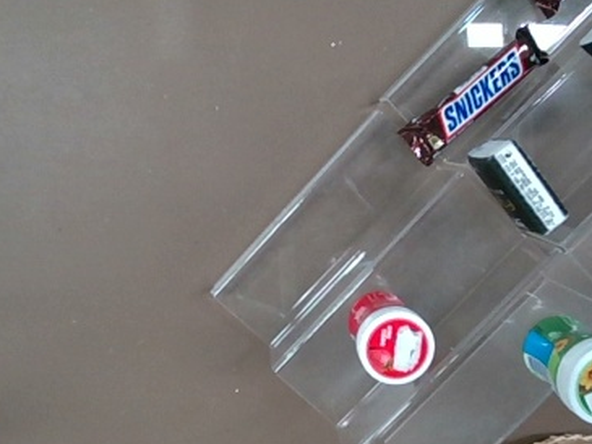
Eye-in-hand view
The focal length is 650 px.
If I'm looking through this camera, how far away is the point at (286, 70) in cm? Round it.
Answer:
Roughly 59 centimeters.
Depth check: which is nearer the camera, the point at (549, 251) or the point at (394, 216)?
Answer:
The point at (549, 251).
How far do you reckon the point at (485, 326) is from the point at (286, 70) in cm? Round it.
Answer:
Roughly 29 centimeters.
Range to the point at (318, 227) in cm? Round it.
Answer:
Roughly 60 centimeters.
